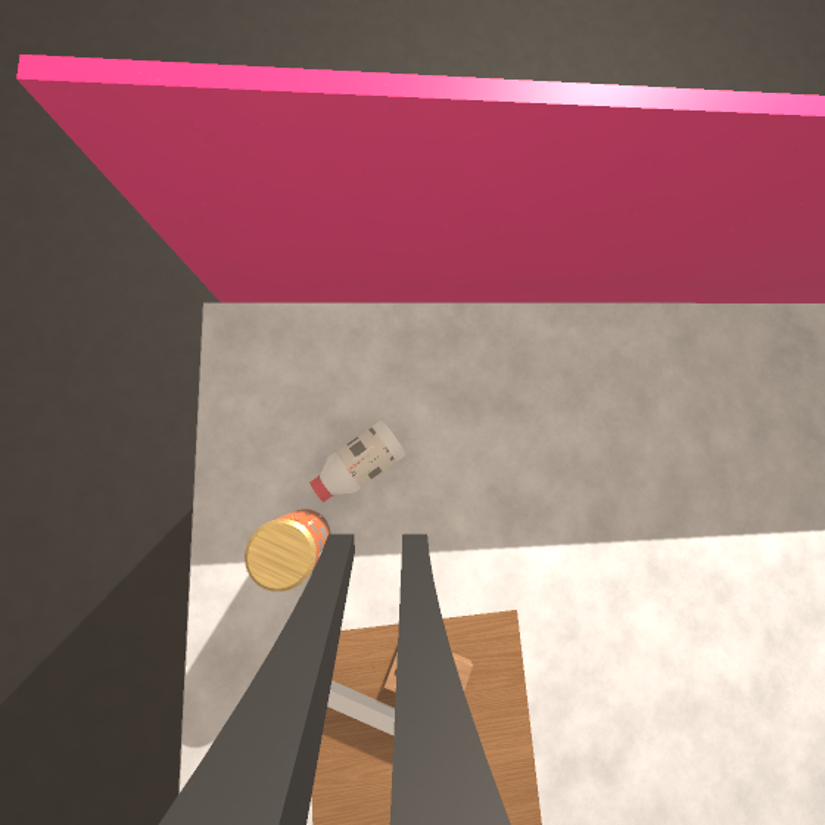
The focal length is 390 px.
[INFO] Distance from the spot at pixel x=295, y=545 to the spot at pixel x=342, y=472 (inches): 4.1
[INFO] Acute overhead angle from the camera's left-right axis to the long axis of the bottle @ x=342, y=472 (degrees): 36
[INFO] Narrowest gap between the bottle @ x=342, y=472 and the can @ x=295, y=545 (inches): 0.7
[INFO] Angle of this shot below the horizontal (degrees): 80
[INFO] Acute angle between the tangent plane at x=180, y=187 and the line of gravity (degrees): 0
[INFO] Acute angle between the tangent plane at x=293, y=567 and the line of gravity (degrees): 90
